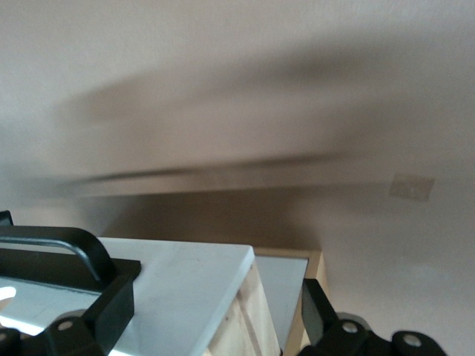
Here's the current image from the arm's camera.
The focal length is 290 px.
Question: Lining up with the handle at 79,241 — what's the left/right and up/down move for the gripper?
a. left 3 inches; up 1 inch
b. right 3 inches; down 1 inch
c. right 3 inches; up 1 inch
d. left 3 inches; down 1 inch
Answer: a. left 3 inches; up 1 inch

